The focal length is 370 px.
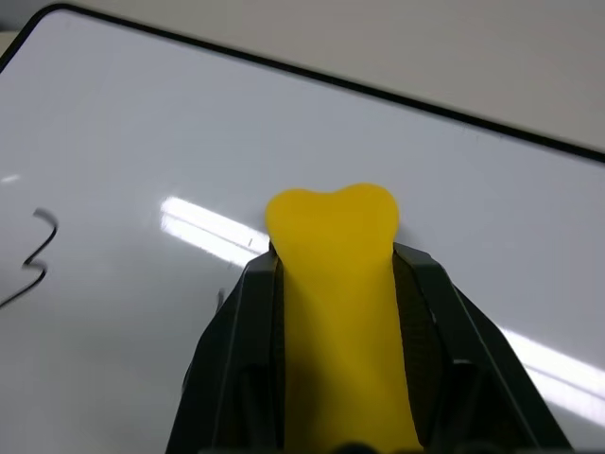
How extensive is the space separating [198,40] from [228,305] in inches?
4.57

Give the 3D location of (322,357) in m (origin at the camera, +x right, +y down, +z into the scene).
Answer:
(0.006, 0.030, 0.085)

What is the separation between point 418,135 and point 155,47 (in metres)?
0.106

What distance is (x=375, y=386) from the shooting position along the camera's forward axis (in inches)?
3.24

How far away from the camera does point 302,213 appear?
99 mm

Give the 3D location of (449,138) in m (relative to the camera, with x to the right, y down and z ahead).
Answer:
(0.049, -0.028, 0.120)

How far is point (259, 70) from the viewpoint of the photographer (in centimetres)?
13.8

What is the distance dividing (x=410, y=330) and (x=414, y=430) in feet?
0.070

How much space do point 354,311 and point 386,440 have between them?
0.027m

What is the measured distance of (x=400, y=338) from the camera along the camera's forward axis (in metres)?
0.086

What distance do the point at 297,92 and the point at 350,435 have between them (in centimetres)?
10.7

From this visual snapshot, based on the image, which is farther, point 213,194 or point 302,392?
point 213,194

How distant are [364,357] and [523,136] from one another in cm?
8.9

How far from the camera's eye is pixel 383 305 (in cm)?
8.9

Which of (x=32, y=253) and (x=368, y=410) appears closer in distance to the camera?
(x=368, y=410)

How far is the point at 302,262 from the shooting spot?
0.093 meters

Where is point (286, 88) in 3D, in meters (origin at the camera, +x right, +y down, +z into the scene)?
(-0.004, -0.049, 0.133)

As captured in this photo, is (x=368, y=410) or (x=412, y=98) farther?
(x=412, y=98)

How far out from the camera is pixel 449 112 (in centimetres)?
12.4

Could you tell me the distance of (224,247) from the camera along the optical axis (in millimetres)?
119

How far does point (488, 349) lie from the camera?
64 mm
